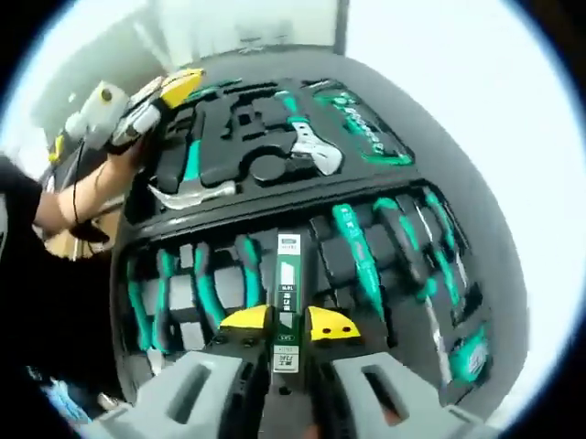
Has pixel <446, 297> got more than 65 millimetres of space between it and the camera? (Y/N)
Y

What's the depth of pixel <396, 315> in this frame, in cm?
Pixel <396, 315> appears at a camera distance of 12.8 centimetres.

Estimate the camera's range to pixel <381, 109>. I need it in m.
In camera coordinates, pixel <381, 109> has a depth of 0.299 metres.

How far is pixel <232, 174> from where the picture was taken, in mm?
The camera sees pixel <232, 174> at a depth of 188 millimetres.

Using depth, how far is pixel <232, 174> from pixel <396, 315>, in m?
In the real scene, pixel <232, 174> and pixel <396, 315> are separated by 0.202 metres, point to point.

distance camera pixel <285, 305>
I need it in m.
The camera sees pixel <285, 305> at a depth of 0.116 metres.

